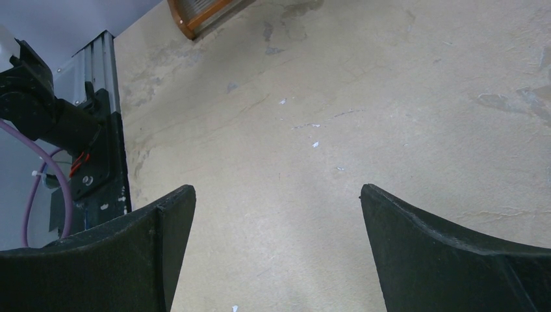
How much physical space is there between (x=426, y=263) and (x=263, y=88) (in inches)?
11.33

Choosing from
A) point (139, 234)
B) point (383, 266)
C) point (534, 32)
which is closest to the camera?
point (139, 234)

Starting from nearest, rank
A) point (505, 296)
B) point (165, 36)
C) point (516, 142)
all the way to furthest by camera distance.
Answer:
point (505, 296)
point (516, 142)
point (165, 36)

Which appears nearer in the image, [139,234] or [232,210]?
[139,234]

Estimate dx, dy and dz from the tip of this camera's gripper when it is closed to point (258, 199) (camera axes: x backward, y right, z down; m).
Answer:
(-0.129, -0.020, 0.023)

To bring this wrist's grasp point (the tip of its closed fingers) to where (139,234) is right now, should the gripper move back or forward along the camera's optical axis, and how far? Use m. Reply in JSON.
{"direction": "back", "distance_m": 0.059}

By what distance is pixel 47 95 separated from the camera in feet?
1.11

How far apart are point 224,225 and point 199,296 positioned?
0.07 meters

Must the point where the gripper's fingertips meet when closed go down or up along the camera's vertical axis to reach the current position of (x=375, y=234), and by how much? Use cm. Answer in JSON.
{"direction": "down", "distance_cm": 1.8}

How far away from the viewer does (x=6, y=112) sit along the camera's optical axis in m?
0.32

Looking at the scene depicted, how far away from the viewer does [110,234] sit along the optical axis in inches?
3.20

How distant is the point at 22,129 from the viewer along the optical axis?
1.113 feet

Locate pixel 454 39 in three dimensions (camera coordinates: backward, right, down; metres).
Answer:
(-0.264, 0.164, -0.114)

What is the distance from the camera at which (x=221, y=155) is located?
32.2cm

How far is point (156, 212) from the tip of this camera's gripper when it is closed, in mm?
64

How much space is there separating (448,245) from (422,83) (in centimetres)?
22.6

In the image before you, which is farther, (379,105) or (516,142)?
(379,105)

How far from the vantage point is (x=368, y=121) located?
26.5 cm

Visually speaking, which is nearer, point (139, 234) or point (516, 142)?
point (139, 234)

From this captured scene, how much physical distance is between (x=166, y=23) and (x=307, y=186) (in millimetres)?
431

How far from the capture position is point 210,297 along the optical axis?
25.6 cm

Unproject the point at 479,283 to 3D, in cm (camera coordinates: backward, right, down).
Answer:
(-6.2, 4.4, 2.7)

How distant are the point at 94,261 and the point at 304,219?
19.6cm

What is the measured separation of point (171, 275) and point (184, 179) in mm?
224

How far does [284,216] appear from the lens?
0.851 feet

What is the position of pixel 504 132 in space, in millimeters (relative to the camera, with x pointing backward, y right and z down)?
(-214, 172, -21)

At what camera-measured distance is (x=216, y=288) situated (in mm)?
257
